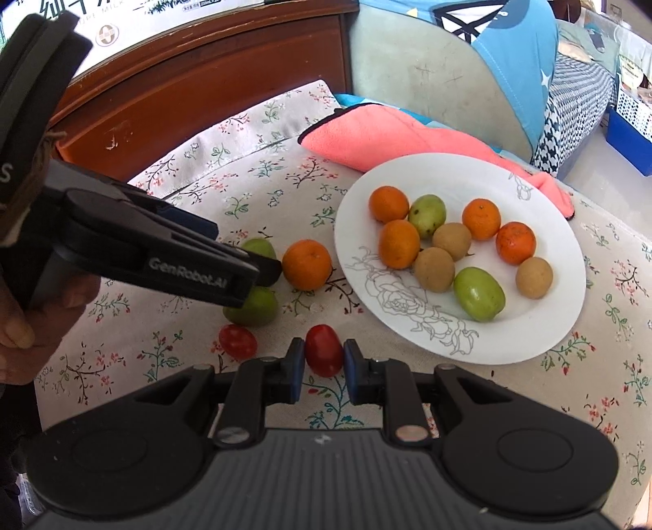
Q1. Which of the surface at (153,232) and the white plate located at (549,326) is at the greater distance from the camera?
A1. white plate located at (549,326)

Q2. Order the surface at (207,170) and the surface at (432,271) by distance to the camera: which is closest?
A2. surface at (432,271)

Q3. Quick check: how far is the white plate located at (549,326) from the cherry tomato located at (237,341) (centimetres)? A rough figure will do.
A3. 20

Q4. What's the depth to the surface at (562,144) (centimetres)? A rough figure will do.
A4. 33

